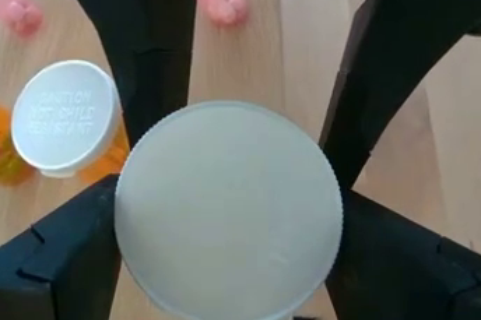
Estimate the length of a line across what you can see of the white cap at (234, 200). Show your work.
Physical span ≈ 5.0 cm
Endpoints: (187, 319), (270, 111)
Span in pixels = √((270 - 187)² + (319 - 111)²) = 224 px
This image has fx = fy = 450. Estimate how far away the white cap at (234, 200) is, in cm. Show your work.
Distance from the camera = focal length × physical span / span in pixels = 450 × 5.0 / 224 = 10.0 cm
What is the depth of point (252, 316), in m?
0.097
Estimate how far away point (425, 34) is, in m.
0.101
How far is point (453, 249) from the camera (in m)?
0.069
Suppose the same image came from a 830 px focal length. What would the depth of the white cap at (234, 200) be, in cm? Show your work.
Distance from the camera = focal length × physical span / span in pixels = 830 × 5.0 / 224 = 18.5 cm
